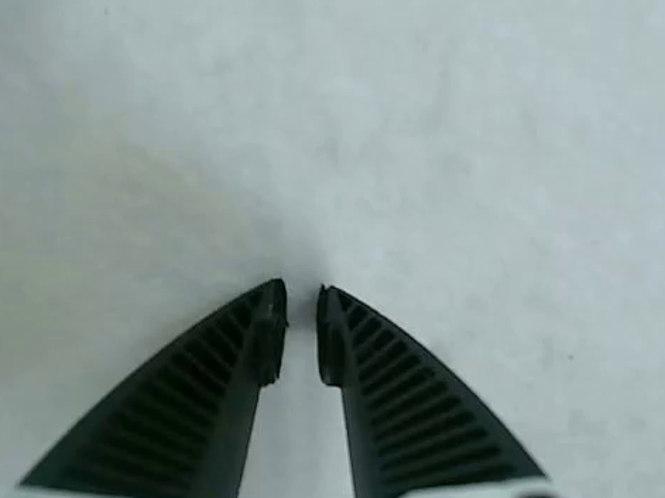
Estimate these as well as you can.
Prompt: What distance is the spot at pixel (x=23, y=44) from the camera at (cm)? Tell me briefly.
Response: It's about 13.2 centimeters away.

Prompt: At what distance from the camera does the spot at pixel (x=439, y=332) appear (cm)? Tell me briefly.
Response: The camera is 16.3 centimeters from the spot at pixel (x=439, y=332).

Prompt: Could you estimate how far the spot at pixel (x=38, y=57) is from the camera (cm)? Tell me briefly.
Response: 13.3 centimeters or so.

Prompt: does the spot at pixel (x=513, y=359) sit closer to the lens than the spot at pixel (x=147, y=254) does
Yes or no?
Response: No

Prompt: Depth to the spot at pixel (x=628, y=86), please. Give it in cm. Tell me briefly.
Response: I'd say 15.5 centimeters.

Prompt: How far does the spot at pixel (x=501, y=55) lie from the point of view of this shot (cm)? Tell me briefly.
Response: 14.8 centimeters, roughly.

